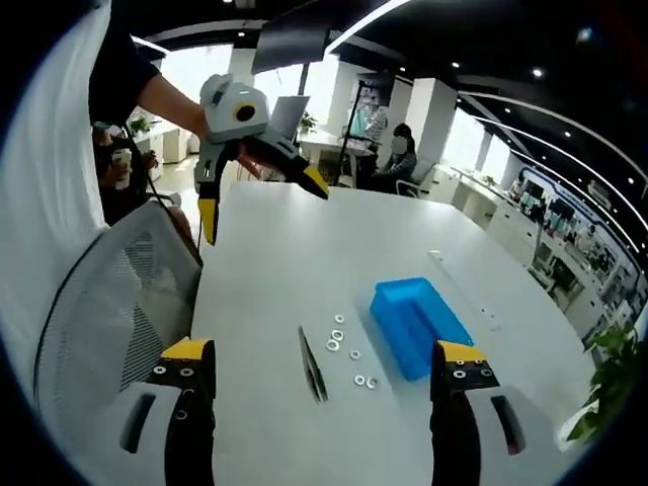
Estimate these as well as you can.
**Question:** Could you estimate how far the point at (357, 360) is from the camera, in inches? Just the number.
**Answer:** 10.8

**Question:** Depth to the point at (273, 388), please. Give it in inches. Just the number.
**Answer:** 8.6

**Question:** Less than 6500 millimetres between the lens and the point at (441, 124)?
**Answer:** Yep

